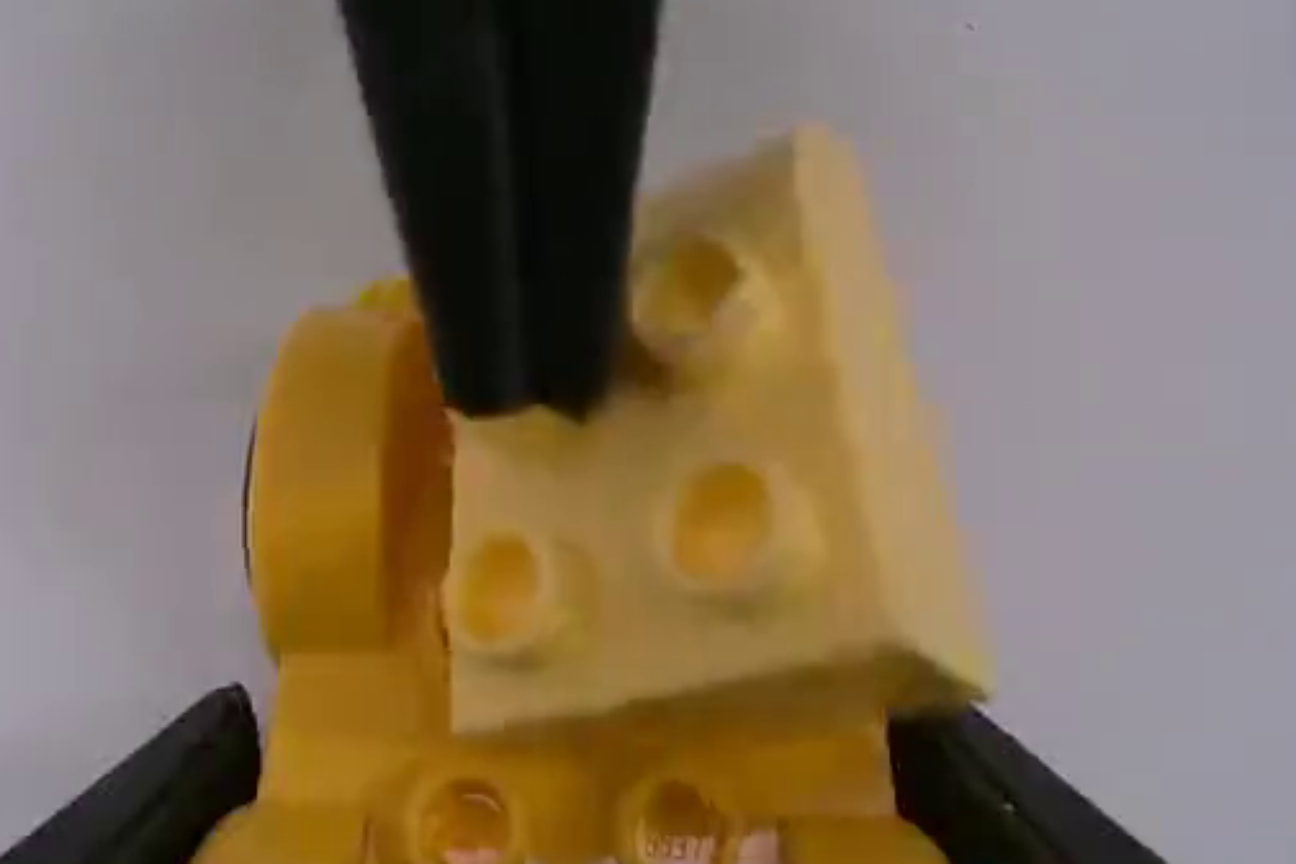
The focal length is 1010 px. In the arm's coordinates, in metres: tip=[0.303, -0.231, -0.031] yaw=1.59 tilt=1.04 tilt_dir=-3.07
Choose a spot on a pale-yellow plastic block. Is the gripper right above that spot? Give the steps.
Pale-yellow plastic block: at (649, 651)
Spot straight below the gripper: (572, 736)
Gap right in the picture ≈ 0.008 m
Gap up in the picture ≈ -0.002 m
Picture right, in the arm's axes = (cos(yaw), sin(yaw)) = (cos(1.59), sin(1.59)) = (-0.019, 1.000)
Picture up, in the arm's axes = (-sin(yaw), cos(yaw)) = (-1.000, -0.019)
Move = gap right · picture right + gap up · picture up = 0.008 · (-0.019, 1.000) + (-0.002) · (-1.000, -0.019) = (0.002, 0.008) m
Target = tip + move = (0.303, -0.231) + (0.002, 0.008) = (0.305, -0.223) m
Length of the move = √(0.002² + 0.008²) = 0.008 m
Lined up (within 0.02 m)? 0.008 < 0.02, so yes
